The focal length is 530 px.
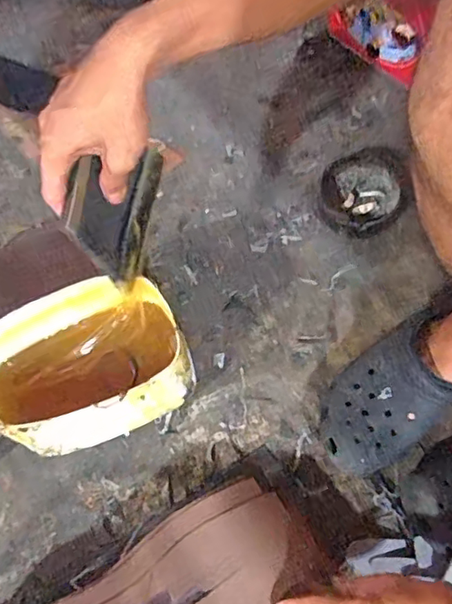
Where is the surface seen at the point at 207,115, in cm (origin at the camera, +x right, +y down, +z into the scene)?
(-2.3, -24.3, 74.5)

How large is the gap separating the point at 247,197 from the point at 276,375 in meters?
0.244

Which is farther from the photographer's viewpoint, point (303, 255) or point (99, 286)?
point (303, 255)

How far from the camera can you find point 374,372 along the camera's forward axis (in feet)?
1.817

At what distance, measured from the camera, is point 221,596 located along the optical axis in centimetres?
45.2

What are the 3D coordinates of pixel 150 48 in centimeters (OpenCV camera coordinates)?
(-5.1, -17.1, 39.1)

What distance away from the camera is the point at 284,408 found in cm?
58.3

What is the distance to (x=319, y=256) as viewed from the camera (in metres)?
0.657

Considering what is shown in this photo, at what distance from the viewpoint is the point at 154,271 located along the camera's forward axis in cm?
66.0

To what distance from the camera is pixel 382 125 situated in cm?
72.6

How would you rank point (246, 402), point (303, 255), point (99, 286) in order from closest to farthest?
1. point (99, 286)
2. point (246, 402)
3. point (303, 255)

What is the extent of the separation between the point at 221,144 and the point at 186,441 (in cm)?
39.9

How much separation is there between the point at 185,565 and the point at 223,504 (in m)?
0.066

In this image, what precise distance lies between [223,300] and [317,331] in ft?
0.388

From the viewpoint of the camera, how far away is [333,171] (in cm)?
70.4

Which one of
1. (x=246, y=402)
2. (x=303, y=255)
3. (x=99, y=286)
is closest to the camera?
(x=99, y=286)

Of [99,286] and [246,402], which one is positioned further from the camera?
[246,402]

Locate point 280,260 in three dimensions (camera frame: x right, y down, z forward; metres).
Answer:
(0.069, -0.047, 0.662)

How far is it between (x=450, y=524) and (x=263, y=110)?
566mm

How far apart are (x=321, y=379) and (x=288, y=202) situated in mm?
239

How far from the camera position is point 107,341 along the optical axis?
546mm

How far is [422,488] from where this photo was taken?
1.636 ft
